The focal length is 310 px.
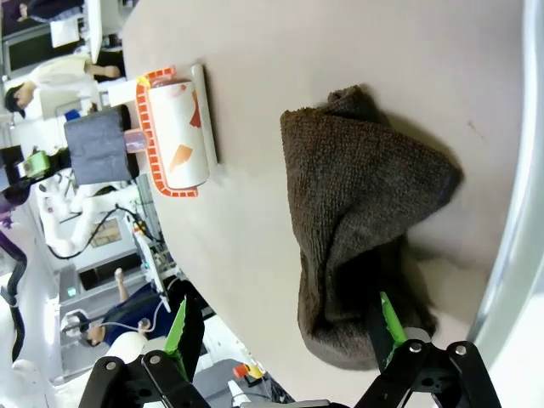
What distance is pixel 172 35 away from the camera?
1.100 ft

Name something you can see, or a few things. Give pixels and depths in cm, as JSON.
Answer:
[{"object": "table", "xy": [256, 52], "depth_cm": 21.1}, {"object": "cloth", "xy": [358, 195], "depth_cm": 12.6}]

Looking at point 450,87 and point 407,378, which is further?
point 450,87

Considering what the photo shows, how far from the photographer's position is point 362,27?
13.2 cm

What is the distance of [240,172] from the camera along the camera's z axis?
0.961 ft

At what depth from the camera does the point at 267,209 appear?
274mm

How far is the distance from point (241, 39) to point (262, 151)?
0.308ft

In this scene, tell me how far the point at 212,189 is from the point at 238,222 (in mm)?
63

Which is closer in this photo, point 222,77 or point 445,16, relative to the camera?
point 445,16

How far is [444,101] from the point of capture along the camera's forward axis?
0.368ft

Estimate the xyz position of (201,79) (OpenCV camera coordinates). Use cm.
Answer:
(-7.1, -13.1, 28.8)

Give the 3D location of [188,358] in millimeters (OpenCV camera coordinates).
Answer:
(-32, 57, 108)

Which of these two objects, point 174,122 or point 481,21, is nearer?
point 481,21

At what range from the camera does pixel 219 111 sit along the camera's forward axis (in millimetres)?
292

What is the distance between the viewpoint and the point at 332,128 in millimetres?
128

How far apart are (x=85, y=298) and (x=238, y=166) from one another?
19.237 ft

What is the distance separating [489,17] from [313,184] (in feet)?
0.340

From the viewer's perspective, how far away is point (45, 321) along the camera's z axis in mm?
3558
